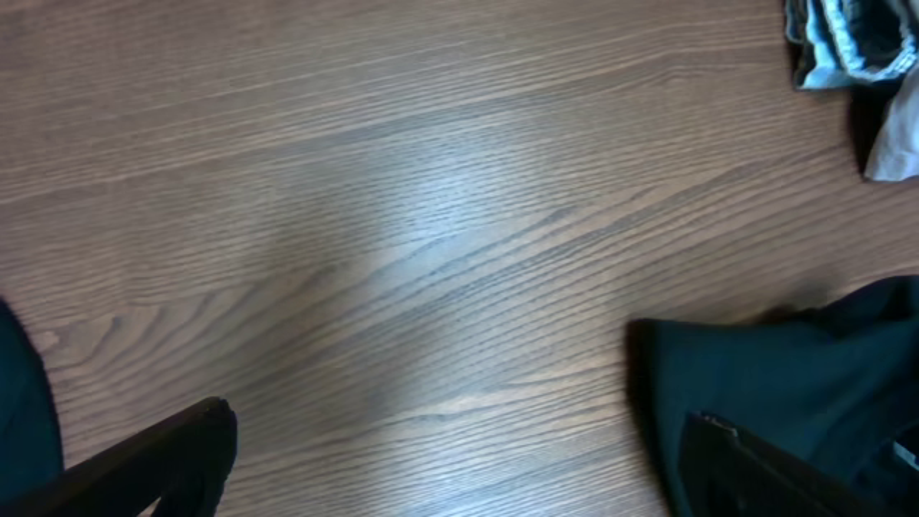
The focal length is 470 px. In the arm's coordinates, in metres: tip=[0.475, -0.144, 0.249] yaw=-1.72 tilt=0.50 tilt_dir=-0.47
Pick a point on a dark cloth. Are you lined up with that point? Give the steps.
Dark cloth: pixel (809, 378)
Spot straight below the gripper: (400, 309)
Error right in the picture ~ 0.289 m
Error up in the picture ~ -0.046 m
Picture right, in the arm's axes = (cos(yaw), sin(yaw)) = (cos(-1.72), sin(-1.72)) = (-0.149, -0.989)
Picture up, in the arm's axes = (-sin(yaw), cos(yaw)) = (0.989, -0.149)
Move = error right * picture right + error up * picture up = 0.289 * (-0.149, -0.989) + (-0.046) * (0.989, -0.149) = (-0.089, -0.279) m
Target = tip + move = (0.475, -0.144) + (-0.089, -0.279) = (0.386, -0.423) m
Distance to move = sqrt((-0.089)**2 + (-0.279)**2) = 0.293 m
Lined up (within 0.02 m)? 0.293 >= 0.02, so no
